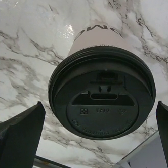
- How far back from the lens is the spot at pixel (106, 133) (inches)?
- 7 in
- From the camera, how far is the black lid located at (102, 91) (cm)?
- 15 cm
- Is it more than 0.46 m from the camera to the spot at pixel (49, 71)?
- No
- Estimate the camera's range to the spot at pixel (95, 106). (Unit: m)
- 0.16 m
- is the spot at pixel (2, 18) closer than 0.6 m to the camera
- Yes
